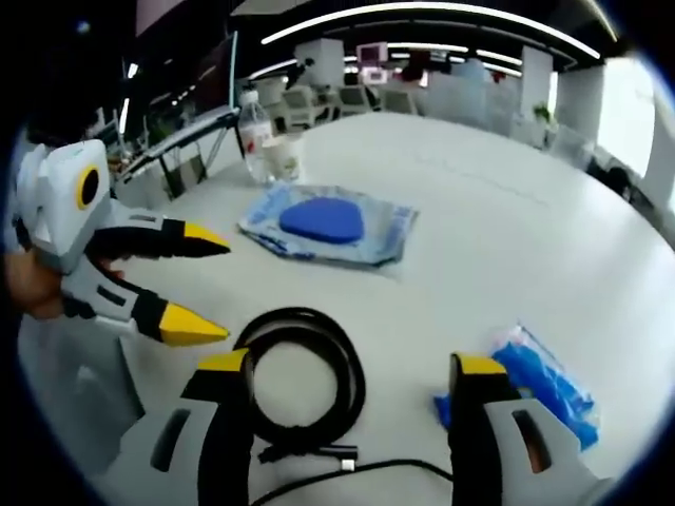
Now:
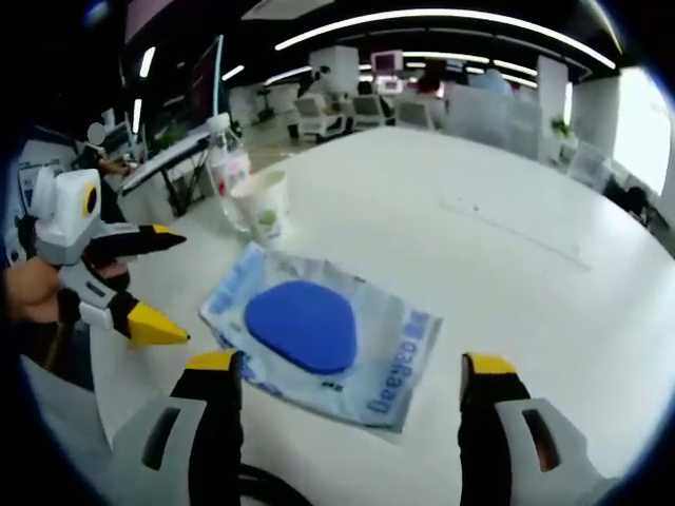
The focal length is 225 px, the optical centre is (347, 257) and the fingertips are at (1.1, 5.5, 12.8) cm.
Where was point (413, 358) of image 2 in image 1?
[402, 226]
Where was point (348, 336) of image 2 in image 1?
[357, 220]
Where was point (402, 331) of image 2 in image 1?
[393, 214]
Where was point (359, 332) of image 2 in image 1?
[364, 218]
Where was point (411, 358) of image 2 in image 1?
[401, 226]
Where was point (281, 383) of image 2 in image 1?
[312, 249]
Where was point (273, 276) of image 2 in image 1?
[297, 198]
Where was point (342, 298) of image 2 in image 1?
[351, 203]
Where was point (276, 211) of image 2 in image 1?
[297, 159]
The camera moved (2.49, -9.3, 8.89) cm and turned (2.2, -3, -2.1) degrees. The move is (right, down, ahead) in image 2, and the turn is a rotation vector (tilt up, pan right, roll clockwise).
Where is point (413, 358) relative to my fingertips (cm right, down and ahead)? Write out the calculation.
In image 1: (402, 226)
Lens distortion: too large to triangulate
Depth ≈ 14.0 cm
Right of the camera ≈ 4.6 cm
Down from the camera ≈ 7.0 cm
From the fingertips = (right, down, depth) - fingertips = (4.6, 7.0, 14.0) - (1.1, 5.5, 12.8) = (3.5, 1.5, 1.2) cm
Between the fingers? maybe
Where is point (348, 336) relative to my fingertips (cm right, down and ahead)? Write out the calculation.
In image 1: (357, 220)
Lens distortion: small
With the camera's turn undone = (357, 220) rotated by (-2.2, 3, 2.1) degrees = (370, 229)
Shift in y = 229 - 336 = -107 px
Pixels from centre = 229 - 257 = -28 px
Depth = (focal length · move down - pixels from centre · move ahead) / shift = (225 · (-9.3) - (-28) · 8.89) / (-107) = (-2092.5 - (-248.92)) / (-107) = -1843.58 / (-107) = 17.2 cm
Right of the camera ≈ 0.1 cm
Down from the camera ≈ 6.4 cm
From the fingertips = (right, down, depth) - fingertips = (0.1, 6.4, 17.2) - (1.1, 5.5, 12.8) = (-1.0, 0.9, 4.4) cm
Between the fingers? no
